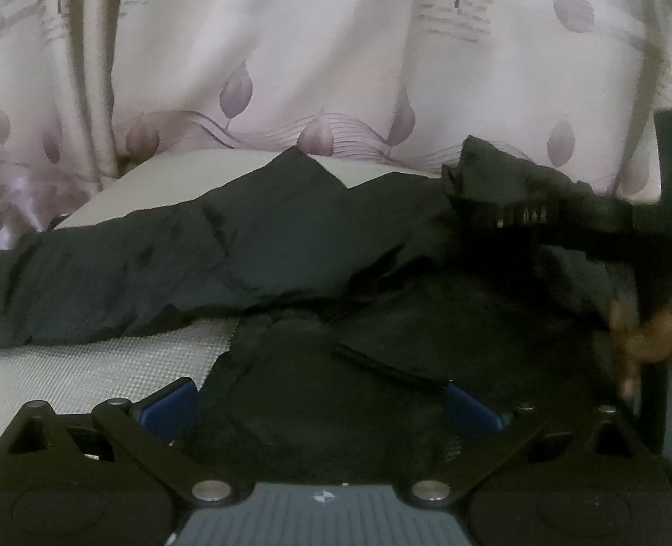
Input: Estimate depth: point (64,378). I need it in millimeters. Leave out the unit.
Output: 186
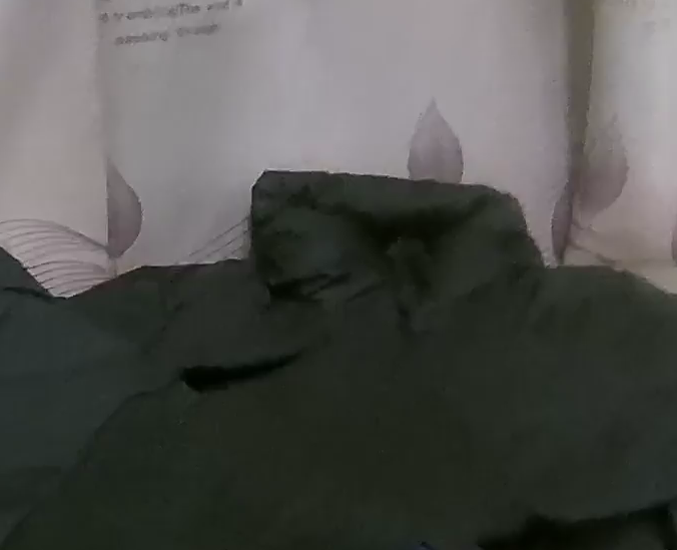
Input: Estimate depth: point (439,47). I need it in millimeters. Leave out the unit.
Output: 623
